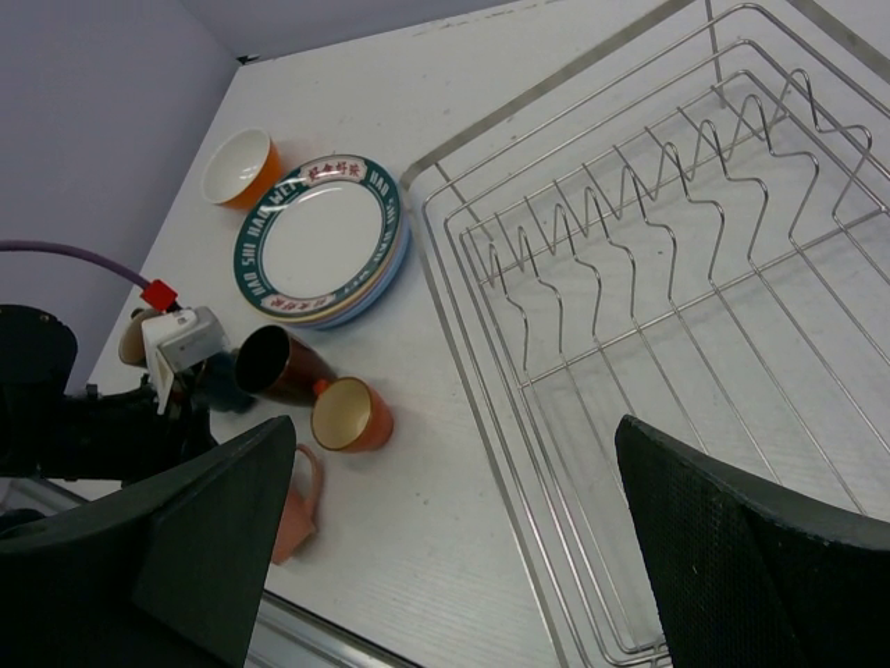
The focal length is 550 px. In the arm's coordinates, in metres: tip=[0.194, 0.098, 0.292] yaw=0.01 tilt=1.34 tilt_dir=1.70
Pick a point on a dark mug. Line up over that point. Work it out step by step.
Dark mug: pixel (278, 365)
Where the gripper would land: (640, 519)
Gap right in the image ≈ -0.301 m
Gap up in the image ≈ 0.150 m
Image right, in the arm's axes = (cos(yaw), sin(yaw)) = (cos(0.01), sin(0.01)) = (1.000, 0.010)
Image up, in the arm's axes = (-sin(yaw), cos(yaw)) = (-0.010, 1.000)
Move = gap right × image right + gap up × image up = -0.301 × (1.000, 0.010) + 0.150 × (-0.010, 1.000) = (-0.302, 0.147) m
New position = tip + move = (0.194, 0.098) + (-0.302, 0.147) = (-0.108, 0.245) m
Length of the move = √((-0.302)² + 0.147²) = 0.336 m
Lined up already (within 0.02 m)? 0.336 ≥ 0.02, so no
